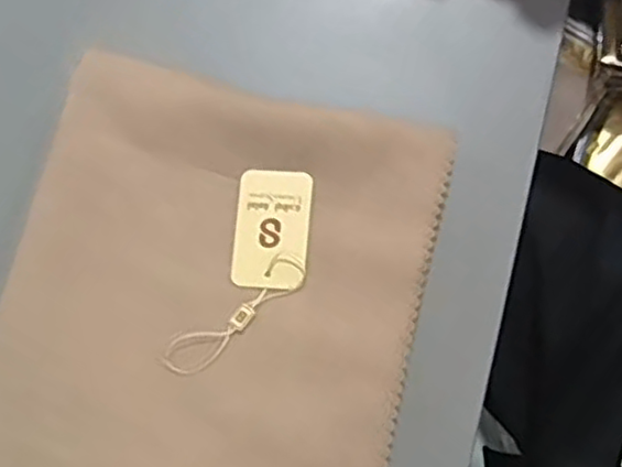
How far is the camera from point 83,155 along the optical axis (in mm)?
401

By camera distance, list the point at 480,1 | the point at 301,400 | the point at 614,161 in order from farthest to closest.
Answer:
the point at 614,161 → the point at 480,1 → the point at 301,400

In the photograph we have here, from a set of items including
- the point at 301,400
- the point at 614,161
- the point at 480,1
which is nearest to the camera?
the point at 301,400

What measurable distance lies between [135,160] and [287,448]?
0.568 ft

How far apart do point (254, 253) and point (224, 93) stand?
9.2 cm

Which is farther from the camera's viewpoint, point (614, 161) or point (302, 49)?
point (614, 161)

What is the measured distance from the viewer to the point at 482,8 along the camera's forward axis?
1.438 ft

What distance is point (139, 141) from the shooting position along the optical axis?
16.00 inches

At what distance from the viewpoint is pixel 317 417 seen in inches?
14.59

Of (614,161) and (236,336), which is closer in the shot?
(236,336)

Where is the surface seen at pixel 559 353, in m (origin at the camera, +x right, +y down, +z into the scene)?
(0.159, 0.077, 0.465)

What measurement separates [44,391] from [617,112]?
2.862 feet

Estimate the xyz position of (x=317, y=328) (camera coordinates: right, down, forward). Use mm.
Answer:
(3, 50, 384)

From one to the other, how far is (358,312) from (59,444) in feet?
0.530

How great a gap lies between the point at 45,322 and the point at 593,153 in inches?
32.08

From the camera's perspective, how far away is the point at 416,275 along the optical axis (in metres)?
0.383

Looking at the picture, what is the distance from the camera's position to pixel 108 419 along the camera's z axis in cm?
37.6

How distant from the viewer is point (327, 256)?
39.4cm

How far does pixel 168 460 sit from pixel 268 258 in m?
0.115

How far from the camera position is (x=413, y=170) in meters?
0.394

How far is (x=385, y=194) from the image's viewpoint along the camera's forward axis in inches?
15.49

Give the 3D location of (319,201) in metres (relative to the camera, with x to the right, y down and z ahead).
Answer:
(0.005, -0.018, 0.403)
